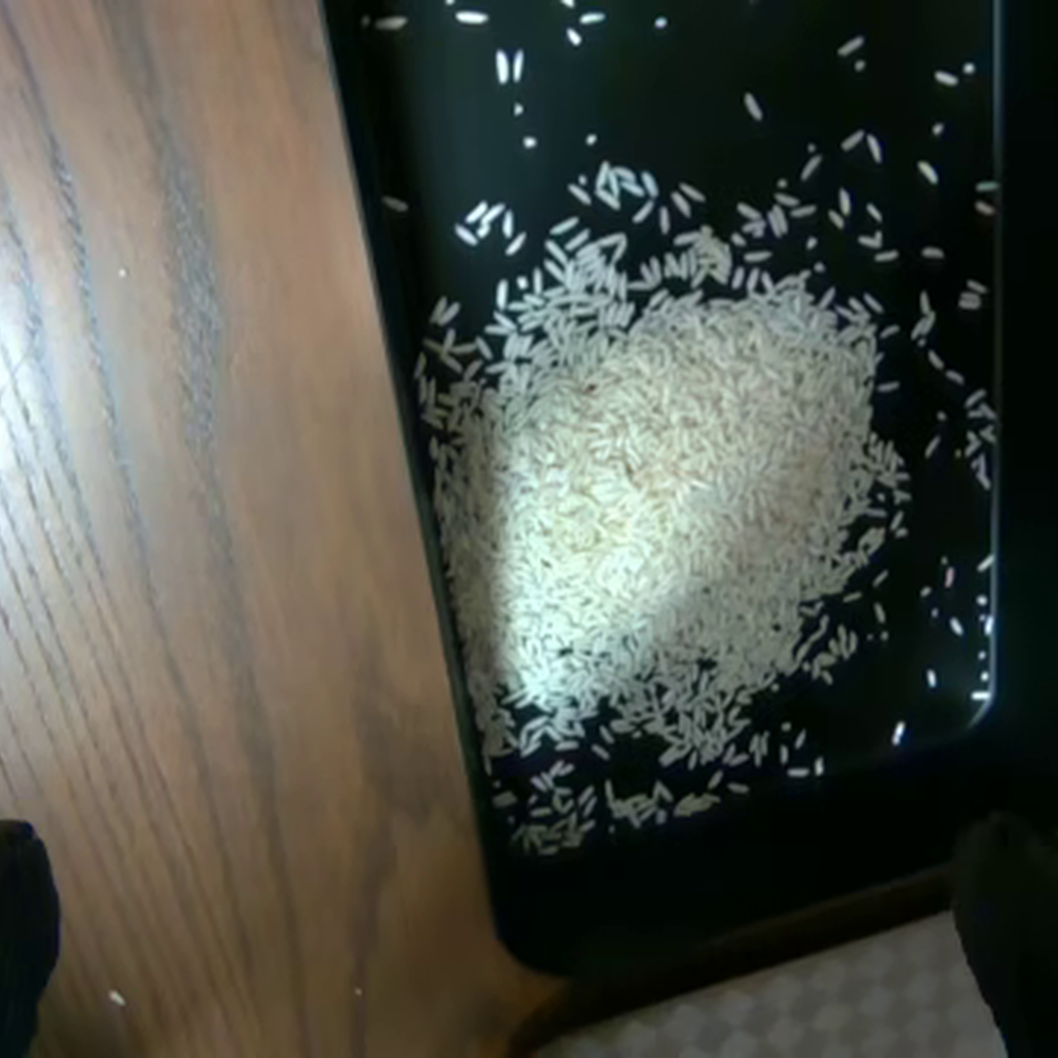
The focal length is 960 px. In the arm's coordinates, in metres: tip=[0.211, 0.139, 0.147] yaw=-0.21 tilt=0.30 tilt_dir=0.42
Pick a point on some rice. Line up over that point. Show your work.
Rice: at (683, 501)
Going straight down, the gripper lands at: (343, 496)
Error right in the picture ≈ 0.092 m
Error up in the picture ≈ -0.005 m
Picture right, in the arm's axes = (cos(yaw), sin(yaw)) = (cos(-0.21), sin(-0.21)) = (0.978, -0.208)
Picture up, in the arm's axes = (-sin(yaw), cos(yaw)) = (0.208, 0.978)
Move = error right * picture right + error up * picture up = 0.092 * (0.978, -0.208) + (-0.005) * (0.208, 0.978) = (0.089, -0.024) m
Target = tip + move = (0.211, 0.139) + (0.089, -0.024) = (0.300, 0.115) m
Distance to move = sqrt(0.089^2 + (-0.024)^2) = 0.092 m
Lined up already (within 0.02 m)? 0.092 >= 0.02, so no
